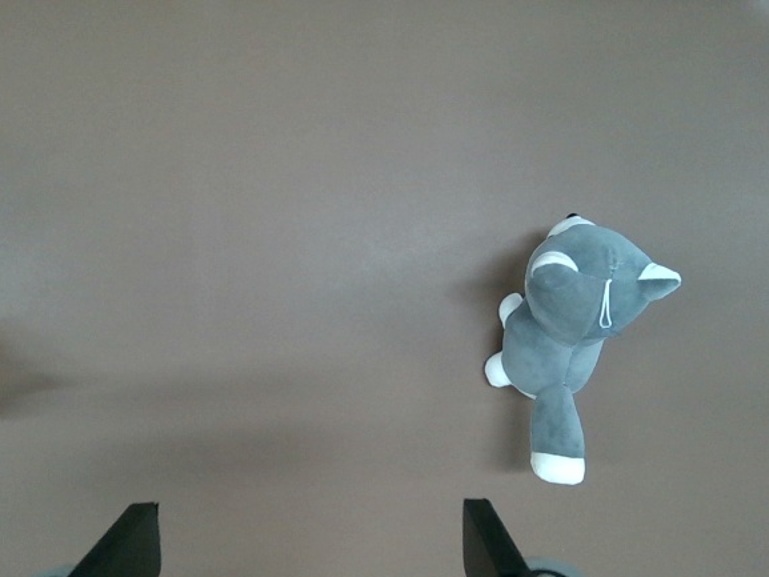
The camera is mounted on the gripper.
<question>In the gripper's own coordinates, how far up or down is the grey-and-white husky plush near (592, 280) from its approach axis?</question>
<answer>Up by 6.2 cm.</answer>
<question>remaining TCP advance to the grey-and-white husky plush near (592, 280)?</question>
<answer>Approx. 31.4 cm.</answer>
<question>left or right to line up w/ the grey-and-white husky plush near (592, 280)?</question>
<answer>Right.</answer>
